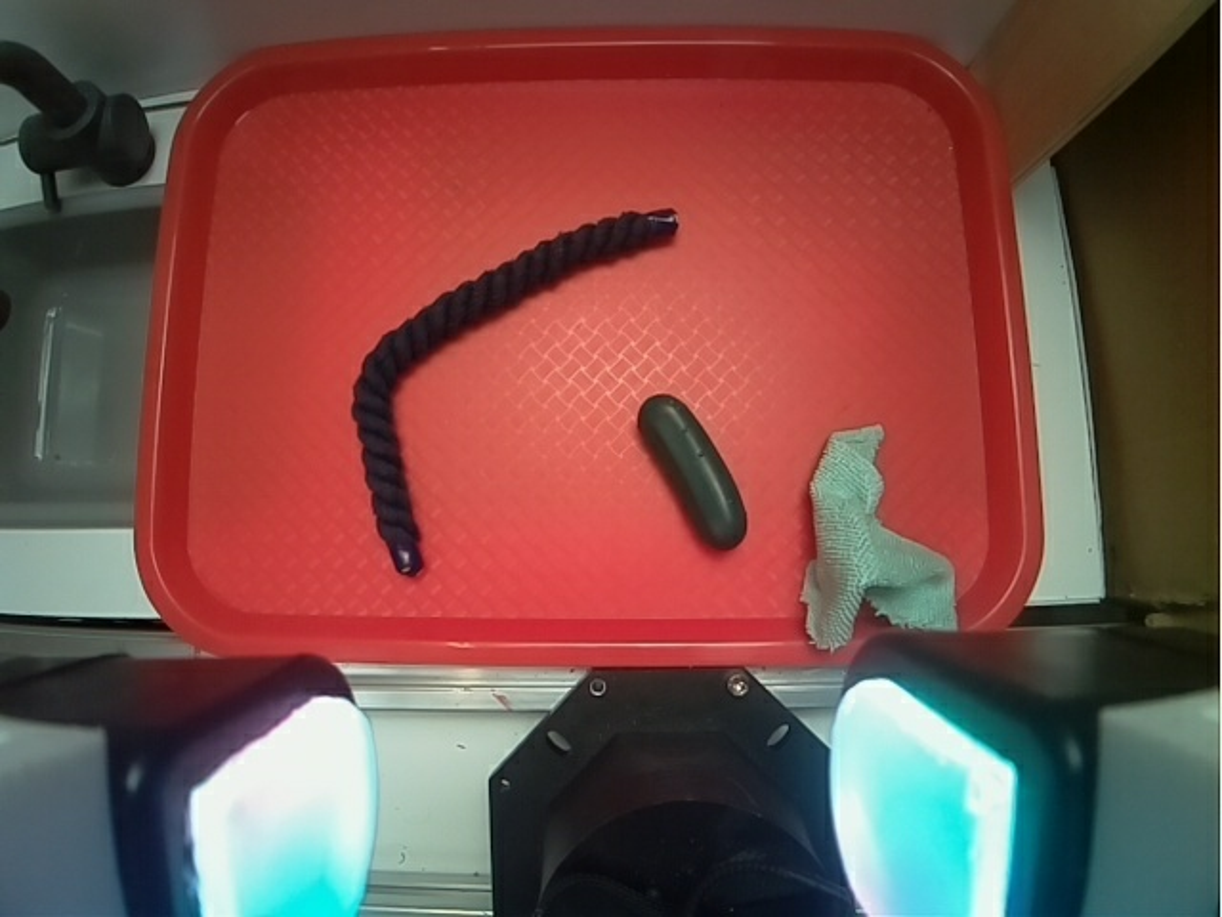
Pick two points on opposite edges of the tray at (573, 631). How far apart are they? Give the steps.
True size ≈ 41.7 cm
Edge pixels: (149, 348), (1026, 348)
Size in pixels = 1026 - 149 = 877 px
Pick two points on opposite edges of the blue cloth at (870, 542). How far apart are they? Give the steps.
True size ≈ 8.3 cm
Edge pixels: (851, 431), (883, 617)
Size in pixels = √((883 - 851)² + (617 - 431)²) = 189 px
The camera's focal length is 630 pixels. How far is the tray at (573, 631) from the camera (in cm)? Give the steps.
Depth = focal length · true size / size in pixels = 630 · 41.7 / 877 = 30.0 cm
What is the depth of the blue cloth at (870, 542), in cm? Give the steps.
Depth = focal length · true size / size in pixels = 630 · 8.3 / 189 = 27.7 cm
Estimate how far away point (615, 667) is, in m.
0.272
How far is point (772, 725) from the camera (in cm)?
26.0
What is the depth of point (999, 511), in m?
0.282
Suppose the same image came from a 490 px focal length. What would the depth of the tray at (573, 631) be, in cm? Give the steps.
Depth = focal length · true size / size in pixels = 490 · 41.7 / 877 = 23.3 cm
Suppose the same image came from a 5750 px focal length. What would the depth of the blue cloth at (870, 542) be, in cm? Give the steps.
Depth = focal length · true size / size in pixels = 5750 · 8.3 / 189 = 252.5 cm
